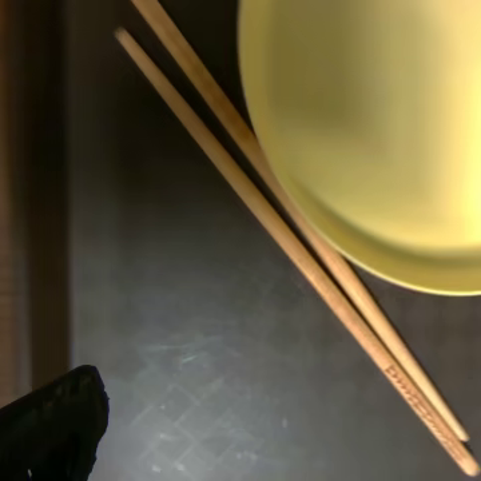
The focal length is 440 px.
**Quick sanity check: is the yellow plate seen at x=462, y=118 closer than 9.2 cm to the end effector tips?**
no

